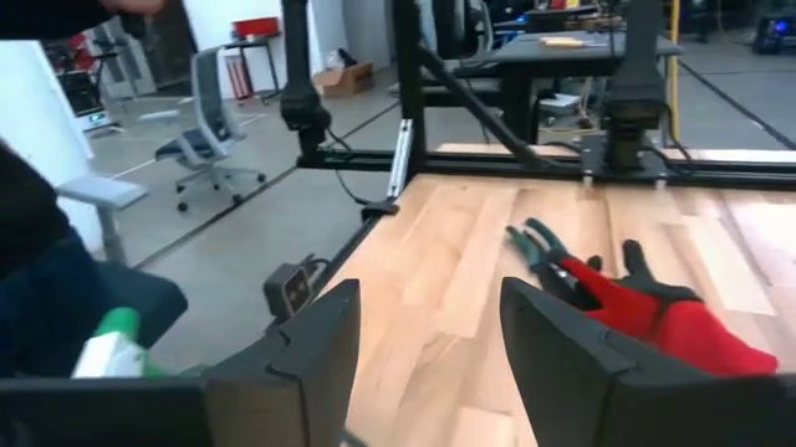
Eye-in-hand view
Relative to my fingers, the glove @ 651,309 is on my right.
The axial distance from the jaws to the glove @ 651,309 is 20.1 cm.
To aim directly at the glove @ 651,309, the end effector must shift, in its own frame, down.
